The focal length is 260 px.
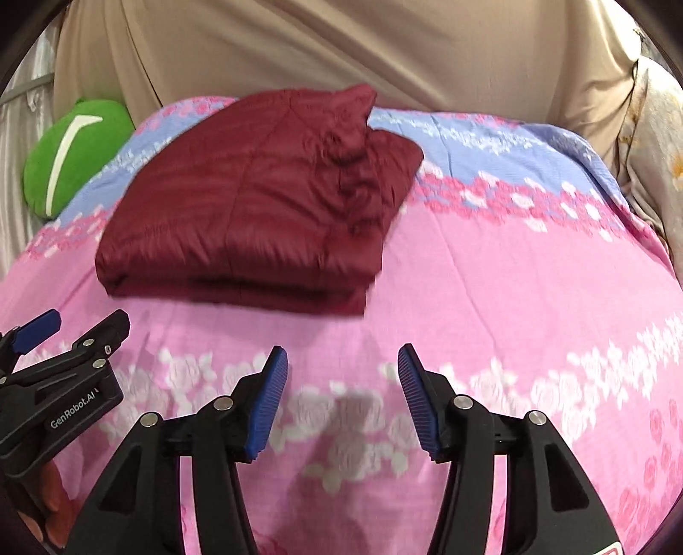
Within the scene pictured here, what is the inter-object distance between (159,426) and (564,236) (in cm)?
41.0

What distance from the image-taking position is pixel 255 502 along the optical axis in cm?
9.2

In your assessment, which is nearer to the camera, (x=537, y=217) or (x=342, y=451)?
(x=342, y=451)

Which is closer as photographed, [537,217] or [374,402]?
[374,402]

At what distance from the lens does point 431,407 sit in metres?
0.076

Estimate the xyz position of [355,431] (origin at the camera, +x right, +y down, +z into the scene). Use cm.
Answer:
(0.6, 7.4, 12.3)

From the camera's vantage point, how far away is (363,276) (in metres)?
0.135

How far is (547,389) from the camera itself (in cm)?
12.8

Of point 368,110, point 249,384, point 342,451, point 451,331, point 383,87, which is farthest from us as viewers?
point 383,87

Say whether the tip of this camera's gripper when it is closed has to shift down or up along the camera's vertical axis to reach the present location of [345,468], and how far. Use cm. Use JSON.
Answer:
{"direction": "down", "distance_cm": 5.3}

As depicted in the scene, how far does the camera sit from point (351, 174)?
16.5 centimetres

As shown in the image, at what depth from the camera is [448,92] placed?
0.430 m

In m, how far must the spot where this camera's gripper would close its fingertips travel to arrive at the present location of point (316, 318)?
0.051

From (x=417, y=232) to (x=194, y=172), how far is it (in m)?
0.204

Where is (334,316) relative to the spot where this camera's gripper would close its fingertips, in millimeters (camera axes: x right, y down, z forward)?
(-8, -18, 45)

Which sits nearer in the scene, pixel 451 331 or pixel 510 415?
pixel 510 415

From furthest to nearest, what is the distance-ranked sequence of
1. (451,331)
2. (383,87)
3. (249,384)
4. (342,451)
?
(383,87) → (451,331) → (342,451) → (249,384)

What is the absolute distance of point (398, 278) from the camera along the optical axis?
20.1 cm

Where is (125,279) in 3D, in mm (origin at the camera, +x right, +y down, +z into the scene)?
(-182, -7, 165)

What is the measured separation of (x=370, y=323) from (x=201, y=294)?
0.391ft

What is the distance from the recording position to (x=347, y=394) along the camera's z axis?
0.138 meters

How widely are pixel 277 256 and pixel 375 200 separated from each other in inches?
2.71

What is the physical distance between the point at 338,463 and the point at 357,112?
28.0cm

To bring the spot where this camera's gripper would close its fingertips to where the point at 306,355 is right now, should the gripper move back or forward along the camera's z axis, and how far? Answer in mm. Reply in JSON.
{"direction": "forward", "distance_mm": 26}

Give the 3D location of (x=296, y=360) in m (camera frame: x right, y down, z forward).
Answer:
(-0.028, 0.043, 0.153)

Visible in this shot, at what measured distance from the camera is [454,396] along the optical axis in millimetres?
79

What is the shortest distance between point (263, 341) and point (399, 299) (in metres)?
0.098
